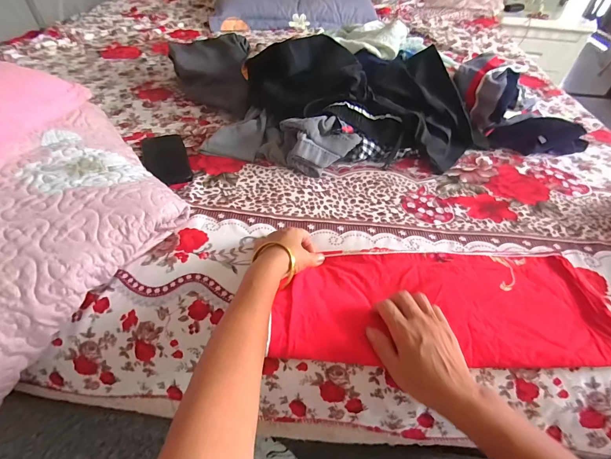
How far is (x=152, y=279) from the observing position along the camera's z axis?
0.406m

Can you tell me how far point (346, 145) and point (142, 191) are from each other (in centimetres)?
35.6

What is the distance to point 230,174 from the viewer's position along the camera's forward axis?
0.577 metres

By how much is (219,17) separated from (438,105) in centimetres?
92.3

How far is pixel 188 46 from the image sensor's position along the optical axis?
77.0cm

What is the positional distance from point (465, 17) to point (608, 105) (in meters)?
1.375

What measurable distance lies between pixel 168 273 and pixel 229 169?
245 mm

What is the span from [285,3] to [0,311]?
1.285 m

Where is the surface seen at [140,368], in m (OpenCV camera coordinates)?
(-0.194, 0.163, 0.367)

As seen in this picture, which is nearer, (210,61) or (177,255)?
(177,255)

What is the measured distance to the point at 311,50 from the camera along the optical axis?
0.635m

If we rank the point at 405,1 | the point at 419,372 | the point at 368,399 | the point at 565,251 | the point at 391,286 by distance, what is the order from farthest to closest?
the point at 405,1, the point at 565,251, the point at 391,286, the point at 368,399, the point at 419,372

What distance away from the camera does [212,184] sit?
1.824 ft

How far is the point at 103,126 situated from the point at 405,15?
134.8 cm

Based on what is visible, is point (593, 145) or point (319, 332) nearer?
point (319, 332)

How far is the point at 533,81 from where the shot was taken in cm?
99.7

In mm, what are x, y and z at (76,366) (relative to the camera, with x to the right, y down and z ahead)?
(-271, 163, 369)

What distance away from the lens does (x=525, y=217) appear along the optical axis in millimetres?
536

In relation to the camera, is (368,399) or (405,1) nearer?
(368,399)

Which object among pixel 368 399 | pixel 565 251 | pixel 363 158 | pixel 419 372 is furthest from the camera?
pixel 363 158

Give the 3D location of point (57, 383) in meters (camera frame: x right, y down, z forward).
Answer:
(-0.298, 0.185, 0.375)

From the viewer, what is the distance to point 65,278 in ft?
1.130

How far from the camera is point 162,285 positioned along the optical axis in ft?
1.314
